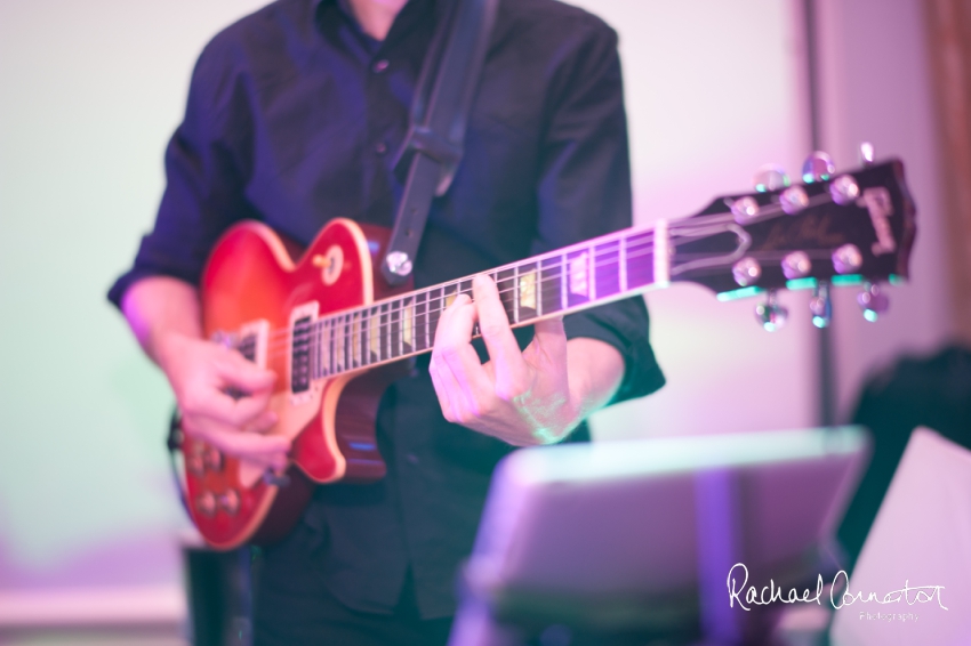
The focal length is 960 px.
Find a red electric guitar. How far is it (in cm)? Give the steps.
Position in the image: (393, 326)
Endpoints: (176, 435), (907, 195)
Span in pixels = √((907 - 176)² + (435 - 195)²) = 769 px
Physical span ≈ 71.7 cm
Distance from the camera = focal length × physical span / span in pixels = 960 × 71.7 / 769 = 89.5 cm
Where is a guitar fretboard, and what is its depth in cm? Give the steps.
Position in the image: (514, 289)
Endpoints: (291, 361), (665, 248)
Span in pixels = √((665 - 291)² + (361 - 248)²) = 391 px
Physical span ≈ 32.7 cm
Distance from the camera = focal length × physical span / span in pixels = 960 × 32.7 / 391 = 80.3 cm
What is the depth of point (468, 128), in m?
0.969
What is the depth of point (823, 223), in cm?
67.3
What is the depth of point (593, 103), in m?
0.961
